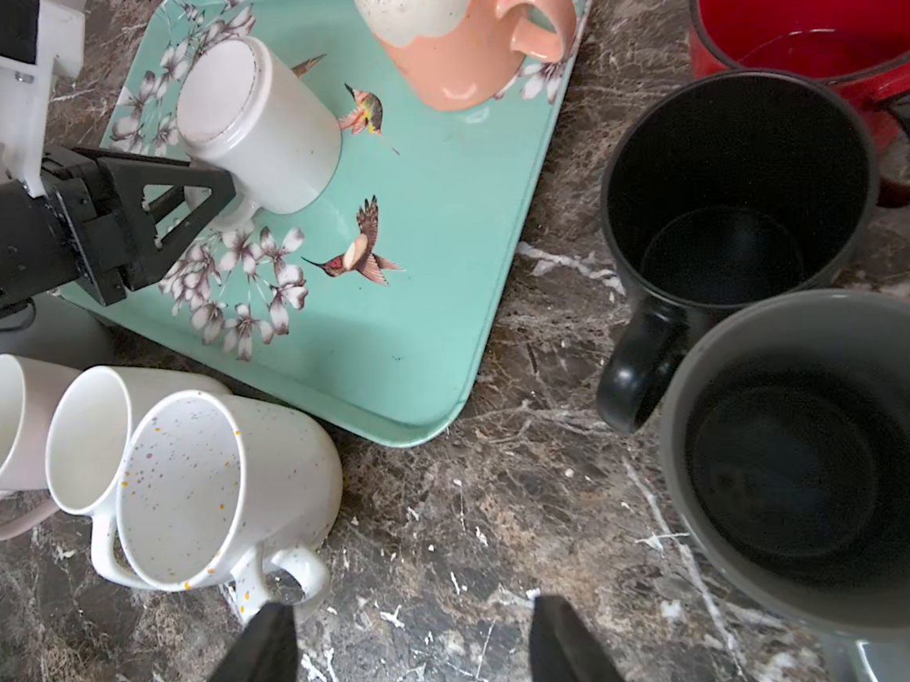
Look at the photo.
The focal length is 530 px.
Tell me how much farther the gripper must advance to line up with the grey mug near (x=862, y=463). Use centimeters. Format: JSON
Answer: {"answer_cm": 10.2}
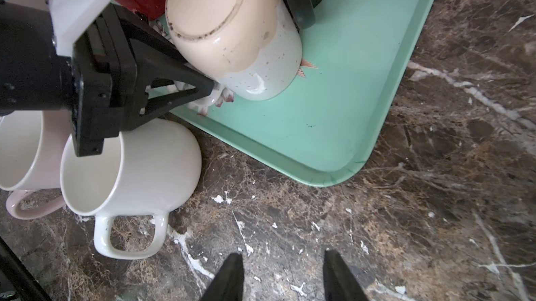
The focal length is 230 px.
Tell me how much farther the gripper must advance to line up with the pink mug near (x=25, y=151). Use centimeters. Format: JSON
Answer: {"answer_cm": 13.8}
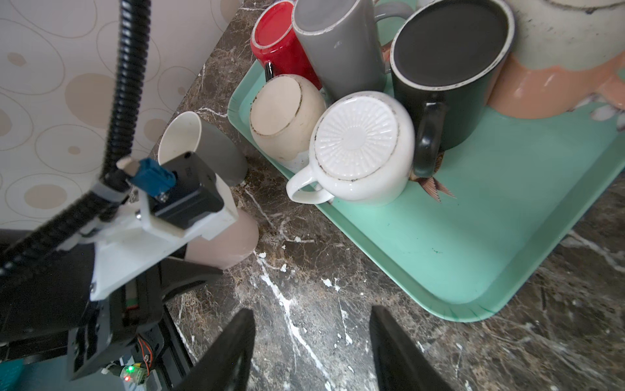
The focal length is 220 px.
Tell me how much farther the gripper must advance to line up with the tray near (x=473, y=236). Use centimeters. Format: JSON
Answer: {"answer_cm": 10.3}
